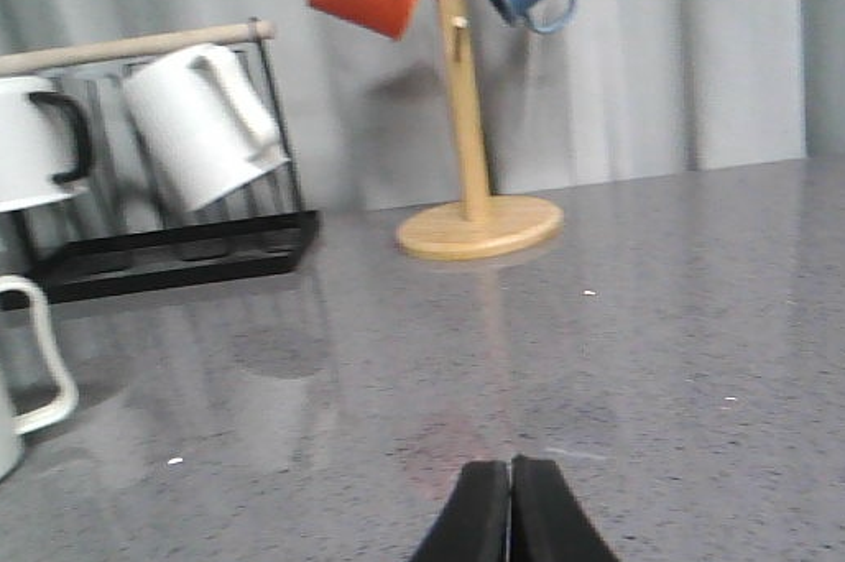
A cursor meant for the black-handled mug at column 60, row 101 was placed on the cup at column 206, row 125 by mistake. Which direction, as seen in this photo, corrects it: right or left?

left

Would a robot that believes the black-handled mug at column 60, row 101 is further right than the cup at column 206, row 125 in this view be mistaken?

yes

